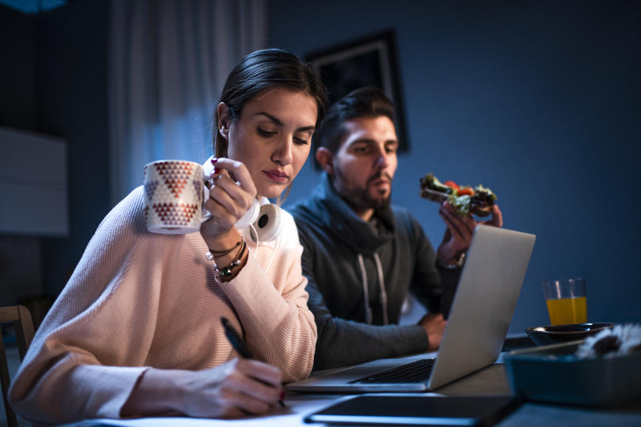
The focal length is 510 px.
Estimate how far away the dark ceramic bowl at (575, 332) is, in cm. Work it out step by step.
Opposite edges: (525, 331), (613, 325)
Real size ~ 17.9 cm
Apparent size = sqrt((613 - 525)**2 + (331 - 325)**2) = 88 px
Depth = focal length * real size / apparent size = 510 * 17.9 / 88 = 103.7 cm
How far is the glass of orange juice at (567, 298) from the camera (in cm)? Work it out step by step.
Opposite edges: (565, 279), (565, 324)
Real size ~ 12.5 cm
Apparent size = 324 - 279 = 45 px
Depth = focal length * real size / apparent size = 510 * 12.5 / 45 = 141.7 cm
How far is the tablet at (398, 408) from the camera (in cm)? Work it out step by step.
Opposite edges: (323, 408), (511, 412)
Real size ~ 24.3 cm
Apparent size = sqrt((511 - 323)**2 + (412 - 408)**2) = 188 px
Depth = focal length * real size / apparent size = 510 * 24.3 / 188 = 65.9 cm
